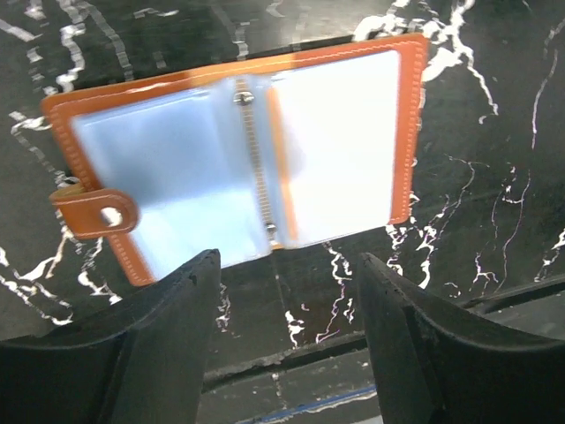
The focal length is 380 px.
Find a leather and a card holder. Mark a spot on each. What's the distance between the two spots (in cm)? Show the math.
Leather: pixel (66, 106), depth ≈ 14.6 cm
Card holder: pixel (243, 158), depth ≈ 17.0 cm
Offset across the image ≈ 6.8 cm
Depth offset = 17.0 - 14.6 = 2.4 cm
Distance = √(offset across the image² + depth offset²) = √(6.8² + 2.4²) = 7.2 cm
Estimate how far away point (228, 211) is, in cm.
18.1
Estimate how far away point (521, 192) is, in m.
0.236
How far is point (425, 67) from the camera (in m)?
0.174
